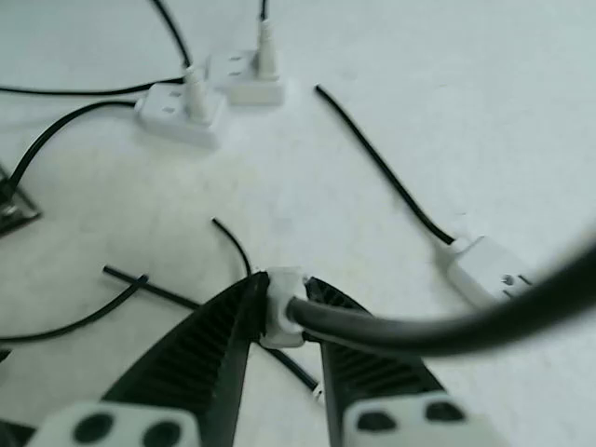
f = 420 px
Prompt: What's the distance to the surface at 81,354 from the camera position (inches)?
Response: I'd estimate 8.6 inches.

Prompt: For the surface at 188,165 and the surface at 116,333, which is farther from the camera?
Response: It's the surface at 188,165.

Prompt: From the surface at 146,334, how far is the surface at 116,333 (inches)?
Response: About 0.6 inches, straight-line.

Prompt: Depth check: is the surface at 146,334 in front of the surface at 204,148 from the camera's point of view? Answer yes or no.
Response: Yes.

